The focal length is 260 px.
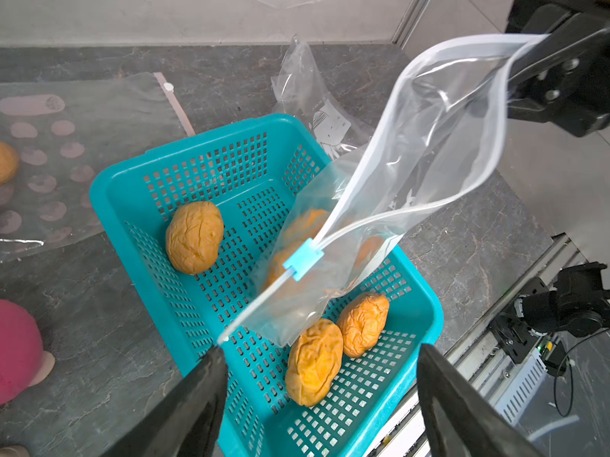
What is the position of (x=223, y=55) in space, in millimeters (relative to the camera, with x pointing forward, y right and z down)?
(540, -169, -343)

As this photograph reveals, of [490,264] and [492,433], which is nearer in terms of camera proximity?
[492,433]

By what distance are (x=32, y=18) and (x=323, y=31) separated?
0.57 meters

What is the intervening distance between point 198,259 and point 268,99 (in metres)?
0.35

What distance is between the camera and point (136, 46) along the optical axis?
486 mm

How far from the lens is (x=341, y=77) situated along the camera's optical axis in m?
0.62

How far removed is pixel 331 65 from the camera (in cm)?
63.2

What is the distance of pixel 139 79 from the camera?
0.45 m

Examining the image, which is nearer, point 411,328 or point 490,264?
point 411,328

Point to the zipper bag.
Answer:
(436, 130)

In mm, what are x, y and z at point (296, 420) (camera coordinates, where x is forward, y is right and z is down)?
(297, -9, 201)

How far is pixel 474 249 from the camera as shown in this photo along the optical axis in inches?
20.28

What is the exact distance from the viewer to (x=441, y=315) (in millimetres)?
310

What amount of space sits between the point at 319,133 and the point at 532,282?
0.53m

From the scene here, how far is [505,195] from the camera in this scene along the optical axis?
0.62 metres

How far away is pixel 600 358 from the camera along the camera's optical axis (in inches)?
19.12

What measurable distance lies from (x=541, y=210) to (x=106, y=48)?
41.06 inches

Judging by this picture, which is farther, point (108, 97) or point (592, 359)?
point (592, 359)
